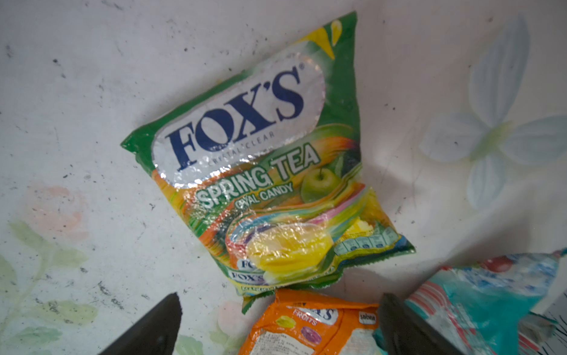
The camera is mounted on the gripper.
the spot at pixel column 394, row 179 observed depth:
15 centimetres
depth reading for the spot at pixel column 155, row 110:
13 centimetres
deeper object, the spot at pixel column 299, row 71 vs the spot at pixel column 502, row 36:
the spot at pixel column 502, row 36
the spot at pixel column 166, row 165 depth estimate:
11 centimetres
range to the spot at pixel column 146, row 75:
12 centimetres
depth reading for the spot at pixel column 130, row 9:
11 centimetres
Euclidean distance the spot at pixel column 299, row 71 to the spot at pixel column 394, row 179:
10 centimetres
